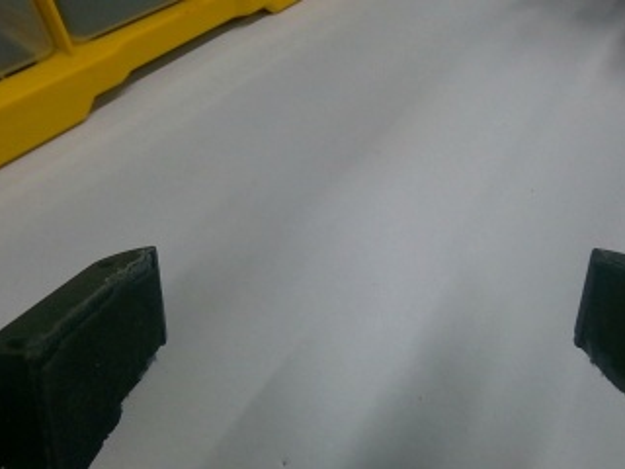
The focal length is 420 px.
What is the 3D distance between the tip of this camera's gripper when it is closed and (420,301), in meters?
0.047

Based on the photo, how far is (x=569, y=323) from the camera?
0.475 ft

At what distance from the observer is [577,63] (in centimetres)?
25.7

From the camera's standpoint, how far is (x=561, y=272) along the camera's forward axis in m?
0.158

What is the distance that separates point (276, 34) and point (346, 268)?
0.583 ft

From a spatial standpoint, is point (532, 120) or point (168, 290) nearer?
point (168, 290)

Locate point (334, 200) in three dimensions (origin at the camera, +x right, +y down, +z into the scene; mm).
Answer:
(10, -14, 178)

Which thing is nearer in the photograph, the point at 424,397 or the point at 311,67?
the point at 424,397

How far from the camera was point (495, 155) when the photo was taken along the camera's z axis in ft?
0.653

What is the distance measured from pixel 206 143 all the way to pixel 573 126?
188 mm

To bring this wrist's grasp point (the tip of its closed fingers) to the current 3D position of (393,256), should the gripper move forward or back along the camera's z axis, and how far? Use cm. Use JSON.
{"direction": "forward", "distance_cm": 4.9}

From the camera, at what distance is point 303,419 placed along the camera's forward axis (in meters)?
0.124

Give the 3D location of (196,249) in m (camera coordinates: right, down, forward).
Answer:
(-0.043, 0.005, 0.160)

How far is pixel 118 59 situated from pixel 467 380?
0.664ft

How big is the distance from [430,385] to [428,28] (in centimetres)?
23.9

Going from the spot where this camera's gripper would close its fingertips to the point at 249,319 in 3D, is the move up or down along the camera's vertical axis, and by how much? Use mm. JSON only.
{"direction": "down", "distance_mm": 22}

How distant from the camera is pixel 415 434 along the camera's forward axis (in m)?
0.122

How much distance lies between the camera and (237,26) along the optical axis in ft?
0.876

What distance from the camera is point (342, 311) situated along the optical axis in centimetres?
14.6

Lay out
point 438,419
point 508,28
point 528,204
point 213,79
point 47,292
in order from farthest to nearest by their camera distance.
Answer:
point 508,28
point 213,79
point 528,204
point 47,292
point 438,419

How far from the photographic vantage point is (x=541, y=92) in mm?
235

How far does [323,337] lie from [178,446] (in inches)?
2.06

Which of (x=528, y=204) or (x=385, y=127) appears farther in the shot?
(x=385, y=127)

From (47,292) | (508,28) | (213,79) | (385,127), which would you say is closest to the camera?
(47,292)

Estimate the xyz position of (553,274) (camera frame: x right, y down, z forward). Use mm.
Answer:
(93, 15, 158)

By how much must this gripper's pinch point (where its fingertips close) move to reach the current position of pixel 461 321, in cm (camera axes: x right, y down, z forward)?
(3.7, 2.4, 3.3)

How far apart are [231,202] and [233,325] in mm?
56
